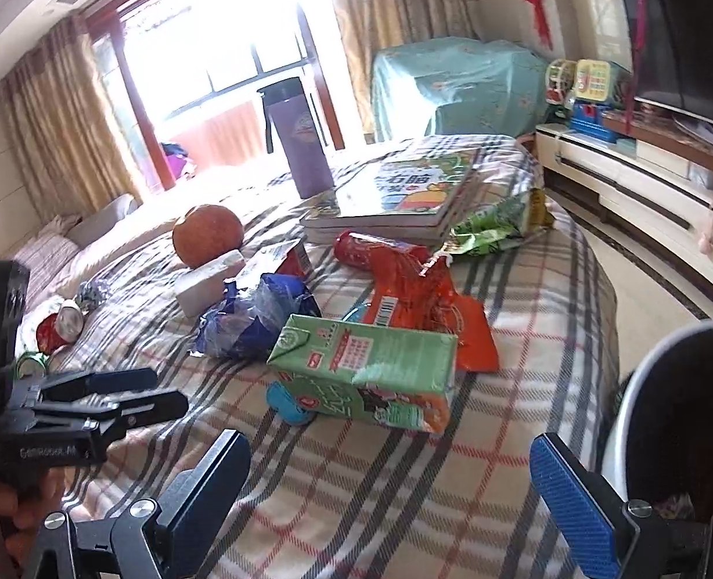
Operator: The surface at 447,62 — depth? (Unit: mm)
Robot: 1618 millimetres
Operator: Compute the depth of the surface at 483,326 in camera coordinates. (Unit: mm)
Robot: 200 millimetres
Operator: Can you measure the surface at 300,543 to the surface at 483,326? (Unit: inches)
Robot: 6.1 inches
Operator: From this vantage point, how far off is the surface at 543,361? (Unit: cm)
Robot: 17.4 centimetres
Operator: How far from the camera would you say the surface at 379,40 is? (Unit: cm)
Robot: 200.9 centimetres
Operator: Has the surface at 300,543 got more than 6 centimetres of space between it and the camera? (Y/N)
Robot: Y
